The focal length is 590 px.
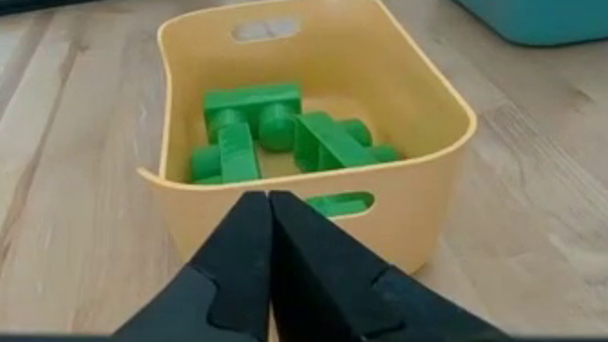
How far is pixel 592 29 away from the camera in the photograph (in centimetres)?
45.4

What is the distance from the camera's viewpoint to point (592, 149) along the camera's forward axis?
0.355 metres

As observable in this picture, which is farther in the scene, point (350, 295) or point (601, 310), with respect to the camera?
point (601, 310)

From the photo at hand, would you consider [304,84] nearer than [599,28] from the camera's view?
Yes

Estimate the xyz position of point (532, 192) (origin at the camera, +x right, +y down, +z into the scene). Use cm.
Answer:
(11.6, 1.0, 32.7)

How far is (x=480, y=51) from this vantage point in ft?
1.538

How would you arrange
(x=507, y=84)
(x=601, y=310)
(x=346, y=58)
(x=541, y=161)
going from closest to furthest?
(x=601, y=310) → (x=541, y=161) → (x=346, y=58) → (x=507, y=84)

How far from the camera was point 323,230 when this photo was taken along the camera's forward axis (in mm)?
88

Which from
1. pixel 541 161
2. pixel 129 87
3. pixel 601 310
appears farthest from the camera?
pixel 129 87

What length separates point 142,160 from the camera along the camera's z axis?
36.9cm

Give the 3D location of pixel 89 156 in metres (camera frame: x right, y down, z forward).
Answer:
(-0.145, -0.009, 0.377)

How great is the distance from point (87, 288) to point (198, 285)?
235mm

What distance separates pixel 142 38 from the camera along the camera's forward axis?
0.544 meters

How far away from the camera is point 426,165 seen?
220mm

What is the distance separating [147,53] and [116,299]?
299mm

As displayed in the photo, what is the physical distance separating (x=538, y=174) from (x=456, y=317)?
295mm

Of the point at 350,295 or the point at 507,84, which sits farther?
the point at 507,84

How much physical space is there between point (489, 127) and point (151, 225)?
21.4 cm

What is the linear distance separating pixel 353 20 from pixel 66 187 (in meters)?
0.210

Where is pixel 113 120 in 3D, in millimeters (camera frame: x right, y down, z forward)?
(-141, -37, 414)

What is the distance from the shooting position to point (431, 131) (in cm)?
27.5

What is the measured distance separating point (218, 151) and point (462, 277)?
137mm

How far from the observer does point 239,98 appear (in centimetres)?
36.4
